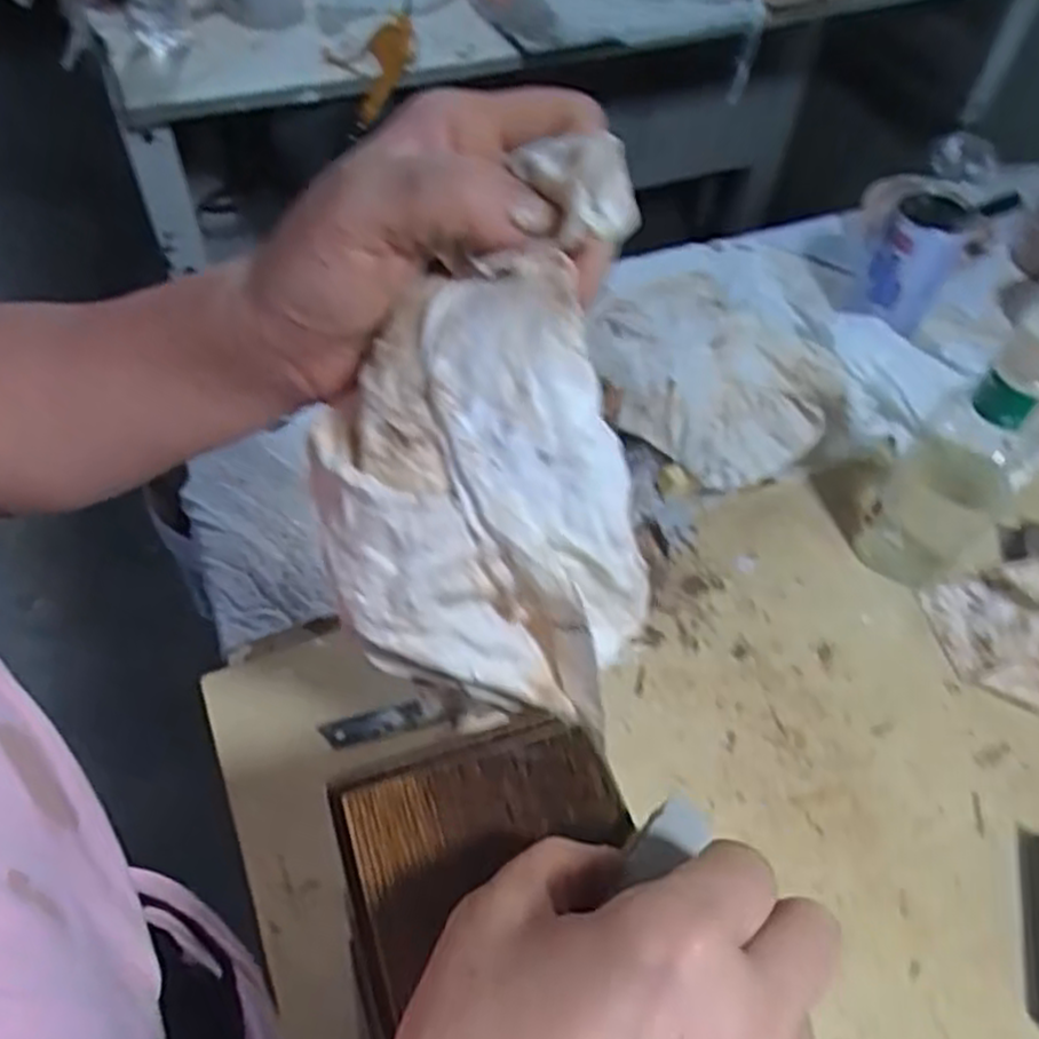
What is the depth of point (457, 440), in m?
0.227
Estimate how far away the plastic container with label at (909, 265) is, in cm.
70.9
